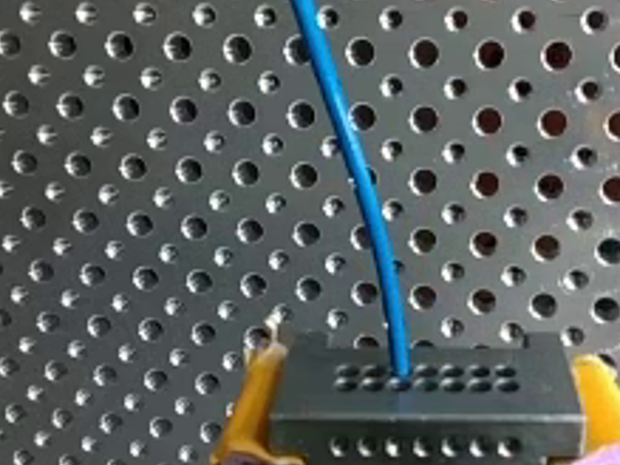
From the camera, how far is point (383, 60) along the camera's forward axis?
0.265 m

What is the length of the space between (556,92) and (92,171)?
159 millimetres

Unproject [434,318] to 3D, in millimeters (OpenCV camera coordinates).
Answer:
(42, 29, 286)

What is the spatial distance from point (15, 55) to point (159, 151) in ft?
0.187

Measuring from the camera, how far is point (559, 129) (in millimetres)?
258

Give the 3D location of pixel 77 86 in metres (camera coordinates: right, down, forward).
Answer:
(-0.076, -0.048, 0.298)

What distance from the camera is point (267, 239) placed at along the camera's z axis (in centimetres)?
29.5

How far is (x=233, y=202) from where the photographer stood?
0.967 ft

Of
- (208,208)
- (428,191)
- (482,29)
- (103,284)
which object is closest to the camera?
(482,29)

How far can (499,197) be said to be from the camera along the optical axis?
267 millimetres

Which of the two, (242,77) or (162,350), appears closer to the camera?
(242,77)

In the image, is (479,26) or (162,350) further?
(162,350)

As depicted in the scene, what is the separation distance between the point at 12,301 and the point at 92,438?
6.0 centimetres

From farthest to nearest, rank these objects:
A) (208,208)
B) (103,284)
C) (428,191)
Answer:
1. (103,284)
2. (208,208)
3. (428,191)

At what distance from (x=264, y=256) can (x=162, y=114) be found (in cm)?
5.8

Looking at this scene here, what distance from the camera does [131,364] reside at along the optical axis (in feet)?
1.069

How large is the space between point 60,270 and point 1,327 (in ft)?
0.123

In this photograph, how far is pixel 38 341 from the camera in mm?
335

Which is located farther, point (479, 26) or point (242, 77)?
point (242, 77)

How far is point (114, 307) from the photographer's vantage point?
0.321 meters

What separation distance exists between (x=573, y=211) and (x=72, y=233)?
6.89 inches

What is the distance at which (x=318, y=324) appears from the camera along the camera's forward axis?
0.982 ft

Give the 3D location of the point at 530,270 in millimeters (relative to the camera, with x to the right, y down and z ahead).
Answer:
(72, 12, 271)
